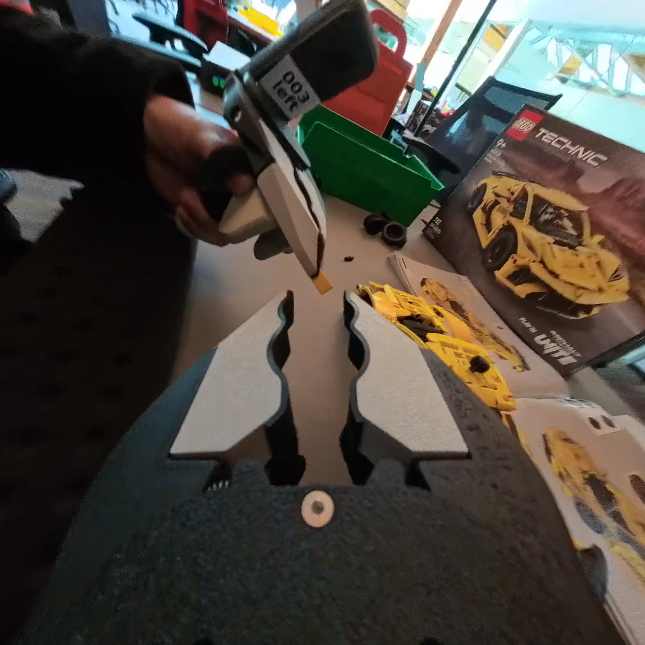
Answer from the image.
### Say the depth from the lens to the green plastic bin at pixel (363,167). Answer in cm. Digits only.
50.2

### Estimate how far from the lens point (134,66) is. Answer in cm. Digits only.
18.1

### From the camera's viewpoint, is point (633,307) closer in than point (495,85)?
yes

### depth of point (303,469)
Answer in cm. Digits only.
17.7

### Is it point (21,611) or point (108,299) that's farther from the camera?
point (108,299)

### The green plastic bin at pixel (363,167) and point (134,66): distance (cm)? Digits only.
39.7

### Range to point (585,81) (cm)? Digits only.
368.8

